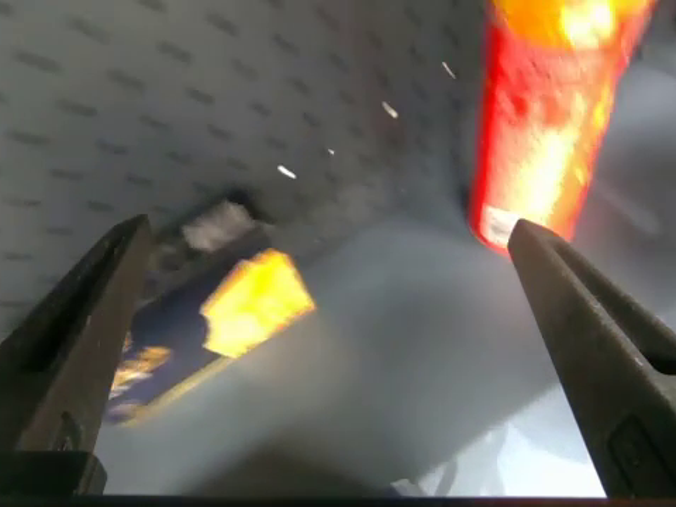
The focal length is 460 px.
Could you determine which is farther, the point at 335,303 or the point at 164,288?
the point at 335,303

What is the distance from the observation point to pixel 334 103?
0.882 ft

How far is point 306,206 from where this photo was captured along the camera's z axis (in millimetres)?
312

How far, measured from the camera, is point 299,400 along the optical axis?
294 millimetres

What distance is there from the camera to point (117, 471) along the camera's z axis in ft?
0.941

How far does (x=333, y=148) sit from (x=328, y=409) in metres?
0.163

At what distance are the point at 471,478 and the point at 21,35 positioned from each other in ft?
0.960

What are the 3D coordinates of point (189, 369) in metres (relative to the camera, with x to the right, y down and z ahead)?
(-0.099, 0.078, 0.299)

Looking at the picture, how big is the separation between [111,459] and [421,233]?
0.875 ft

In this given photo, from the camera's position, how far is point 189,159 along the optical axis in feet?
0.789

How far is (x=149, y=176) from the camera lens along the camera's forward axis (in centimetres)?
23.3

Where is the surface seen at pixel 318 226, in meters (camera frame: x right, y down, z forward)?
(-0.014, -0.020, 0.333)

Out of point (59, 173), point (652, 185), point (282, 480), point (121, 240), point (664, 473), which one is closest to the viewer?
point (664, 473)

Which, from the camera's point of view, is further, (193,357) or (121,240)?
(193,357)

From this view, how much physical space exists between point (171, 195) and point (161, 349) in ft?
0.306

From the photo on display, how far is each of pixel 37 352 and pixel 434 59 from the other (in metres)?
0.277

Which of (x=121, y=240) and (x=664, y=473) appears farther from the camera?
(x=121, y=240)

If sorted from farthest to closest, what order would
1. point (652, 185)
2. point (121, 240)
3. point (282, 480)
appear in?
point (652, 185), point (282, 480), point (121, 240)

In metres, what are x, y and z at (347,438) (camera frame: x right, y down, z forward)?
(0.005, 0.111, 0.276)

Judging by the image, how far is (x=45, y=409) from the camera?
0.069m

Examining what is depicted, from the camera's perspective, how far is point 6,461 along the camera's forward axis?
59 millimetres

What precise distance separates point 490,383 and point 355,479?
0.096 metres

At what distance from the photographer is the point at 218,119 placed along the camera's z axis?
23.5cm
